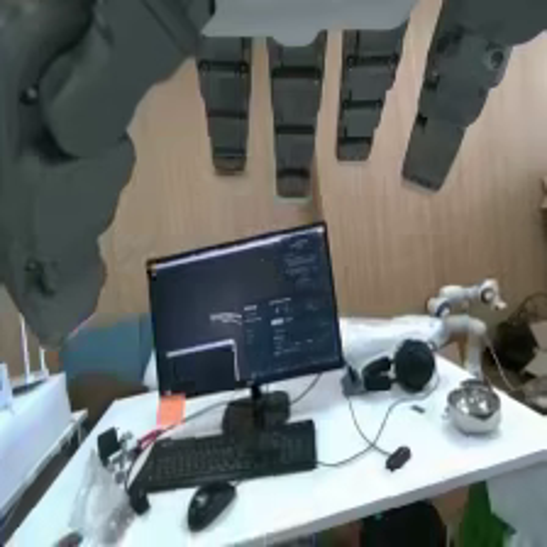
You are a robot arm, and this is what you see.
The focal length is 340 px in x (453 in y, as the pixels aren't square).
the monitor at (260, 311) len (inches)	20.9
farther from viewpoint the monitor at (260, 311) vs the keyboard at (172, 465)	monitor
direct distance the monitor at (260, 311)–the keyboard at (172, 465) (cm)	37.5
